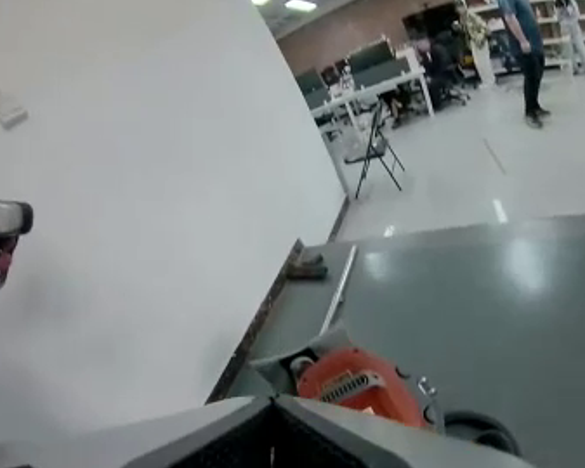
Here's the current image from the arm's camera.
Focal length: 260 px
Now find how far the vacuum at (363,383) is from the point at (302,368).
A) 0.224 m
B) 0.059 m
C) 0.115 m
A)
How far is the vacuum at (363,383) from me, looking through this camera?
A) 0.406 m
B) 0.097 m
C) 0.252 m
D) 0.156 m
A)
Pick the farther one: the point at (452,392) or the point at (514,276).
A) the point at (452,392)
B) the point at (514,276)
B)
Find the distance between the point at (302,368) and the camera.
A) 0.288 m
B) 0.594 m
B)
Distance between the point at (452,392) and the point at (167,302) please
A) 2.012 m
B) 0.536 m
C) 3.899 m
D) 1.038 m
D)
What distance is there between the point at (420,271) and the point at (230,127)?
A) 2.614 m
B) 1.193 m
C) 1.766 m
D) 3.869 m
B)
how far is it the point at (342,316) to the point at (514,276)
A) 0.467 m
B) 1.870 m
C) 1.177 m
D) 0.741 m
D)
